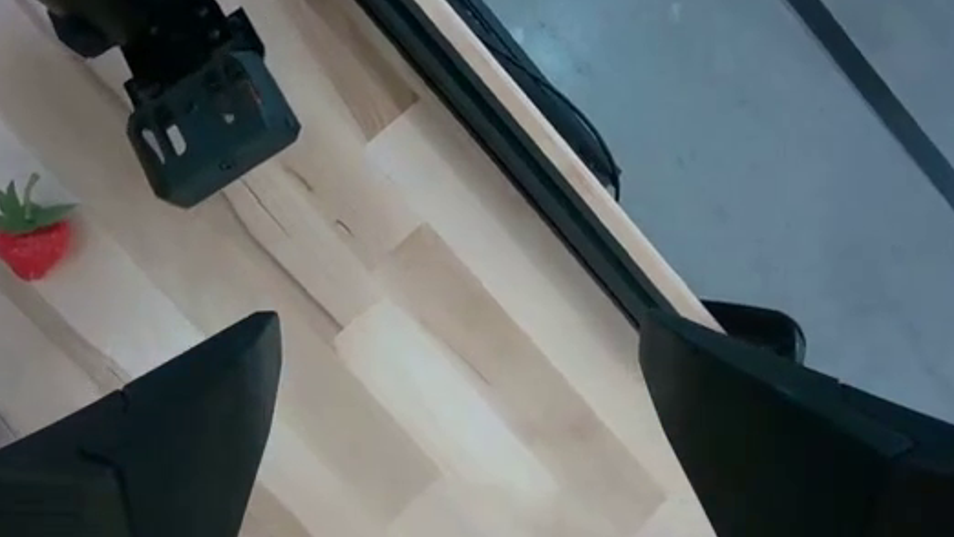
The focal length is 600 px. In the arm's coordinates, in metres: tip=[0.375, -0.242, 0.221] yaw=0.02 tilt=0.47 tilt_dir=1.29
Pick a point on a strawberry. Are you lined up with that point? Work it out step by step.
Strawberry: pixel (31, 229)
Where the gripper would land: (379, 306)
Error right in the picture ≈ -0.167 m
Error up in the picture ≈ 0.036 m
Picture right, in the arm's axes = (cos(yaw), sin(yaw)) = (cos(0.02), sin(0.02)) = (1.000, 0.020)
Picture up, in the arm's axes = (-sin(yaw), cos(yaw)) = (-0.020, 1.000)
Move = error right × picture right + error up × picture up = -0.167 × (1.000, 0.020) + 0.036 × (-0.020, 1.000) = (-0.168, 0.033) m
Target = tip + move = (0.375, -0.242) + (-0.168, 0.033) = (0.207, -0.209) m
Length of the move = √((-0.168)² + 0.033²) = 0.171 m
Lined up (within 0.02 m)? 0.171 ≥ 0.02, so no
